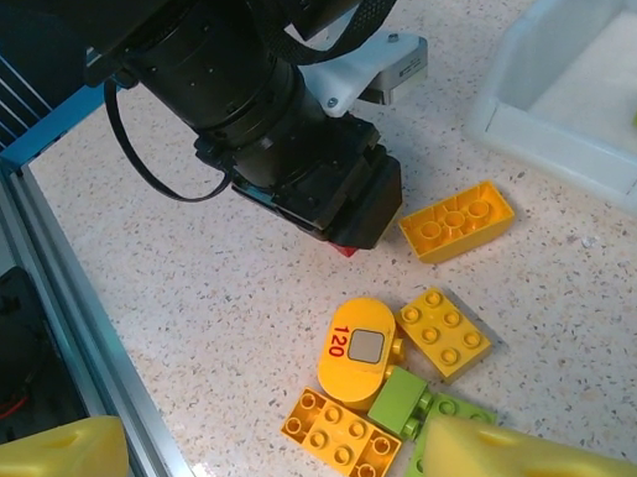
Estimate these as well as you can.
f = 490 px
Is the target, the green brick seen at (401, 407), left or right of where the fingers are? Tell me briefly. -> Right, I think.
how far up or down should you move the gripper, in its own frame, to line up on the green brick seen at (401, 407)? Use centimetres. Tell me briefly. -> It's 11.0 cm down.
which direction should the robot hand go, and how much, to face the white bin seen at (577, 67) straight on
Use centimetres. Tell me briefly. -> Shift it 22.6 cm right and 4.4 cm up.
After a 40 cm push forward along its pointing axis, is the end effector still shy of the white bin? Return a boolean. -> false
